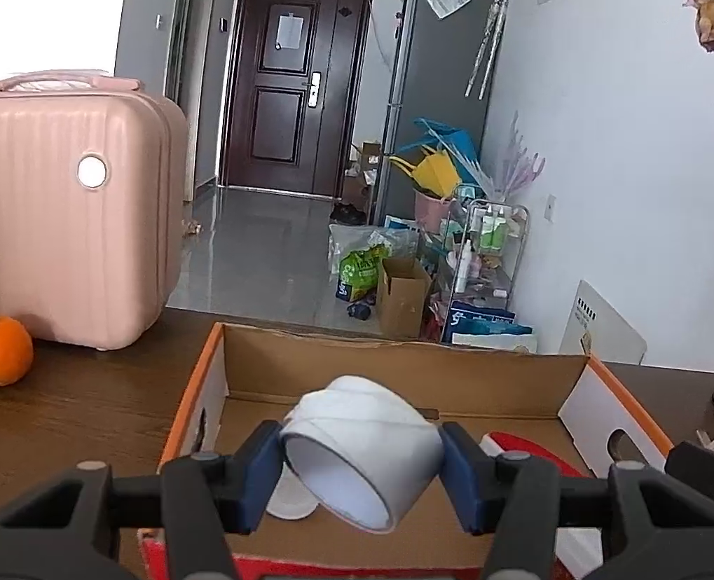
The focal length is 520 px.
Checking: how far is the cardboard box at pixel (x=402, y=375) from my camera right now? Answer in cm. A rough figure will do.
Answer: I'd estimate 43 cm.
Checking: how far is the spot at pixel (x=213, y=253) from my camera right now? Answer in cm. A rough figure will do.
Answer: I'd estimate 313 cm.
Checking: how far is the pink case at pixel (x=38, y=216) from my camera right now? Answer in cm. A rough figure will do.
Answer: I'd estimate 39 cm.
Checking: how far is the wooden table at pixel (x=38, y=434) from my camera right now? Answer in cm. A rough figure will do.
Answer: I'd estimate 34 cm.
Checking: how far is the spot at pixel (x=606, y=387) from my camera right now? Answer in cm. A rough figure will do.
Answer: I'd estimate 41 cm.
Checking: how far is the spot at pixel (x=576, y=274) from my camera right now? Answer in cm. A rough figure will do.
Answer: I'd estimate 154 cm.
